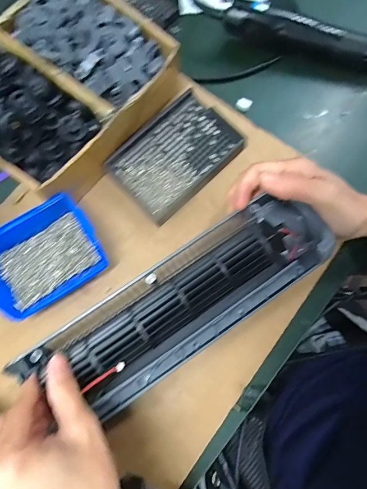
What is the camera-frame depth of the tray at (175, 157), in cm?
36.9
